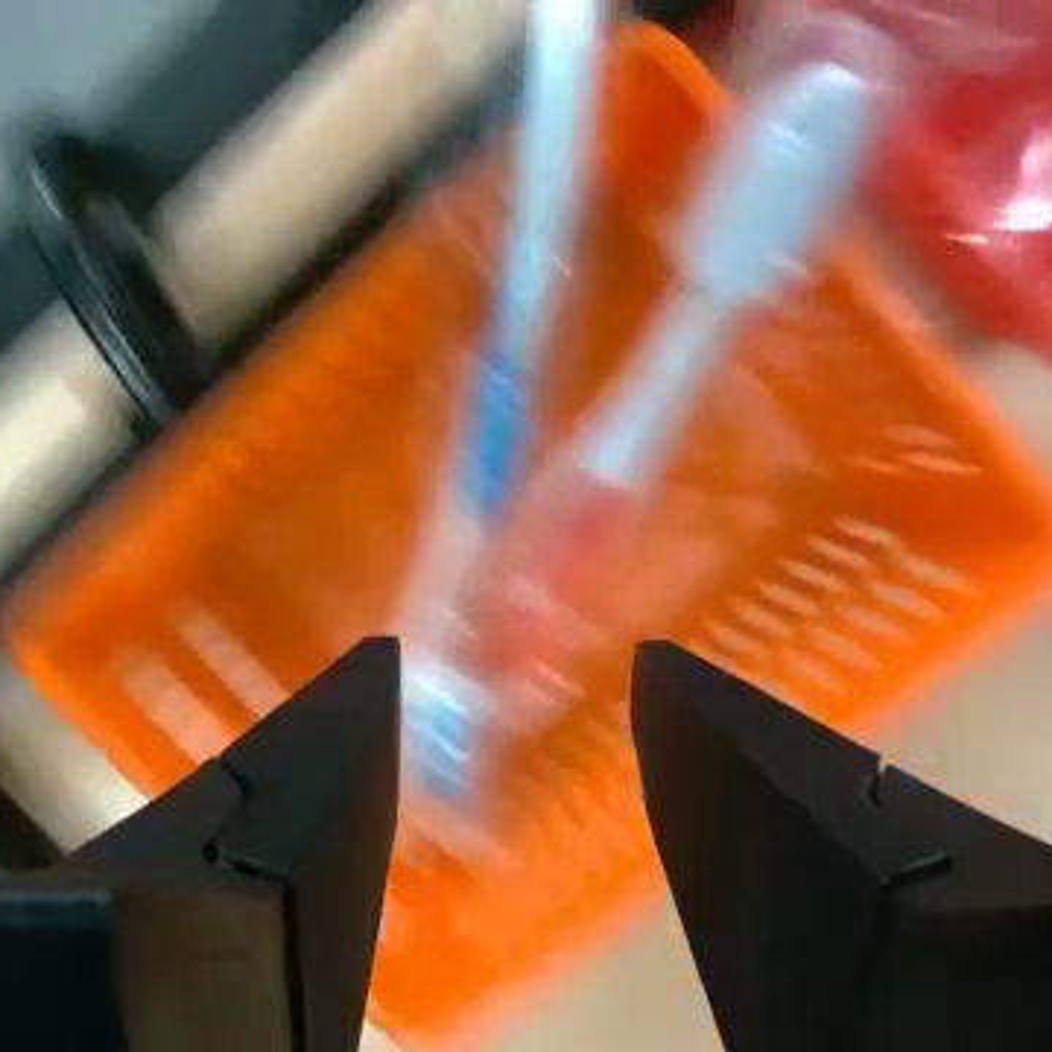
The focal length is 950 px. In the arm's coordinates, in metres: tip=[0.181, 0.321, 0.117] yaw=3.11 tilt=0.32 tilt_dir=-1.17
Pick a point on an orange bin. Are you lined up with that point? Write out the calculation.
Orange bin: at (878, 509)
Going straight down, the gripper lands at: (545, 614)
Gap right in the image ≈ 0.065 m
Gap up in the image ≈ 0.019 m
Image right, in the arm's axes = (cos(yaw), sin(yaw)) = (cos(3.11), sin(3.11)) = (-1.000, 0.032)
Image up, in the arm's axes = (-sin(yaw), cos(yaw)) = (-0.032, -1.000)
Move = gap right · image right + gap up · image up = 0.065 · (-1.000, 0.032) + 0.019 · (-0.032, -1.000) = (-0.066, -0.017) m
Target = tip + move = (0.181, 0.321) + (-0.066, -0.017) = (0.115, 0.304) m
Length of the move = √((-0.066)² + (-0.017)²) = 0.068 m
Lined up (within 0.02 m)? 0.068 ≥ 0.02, so no
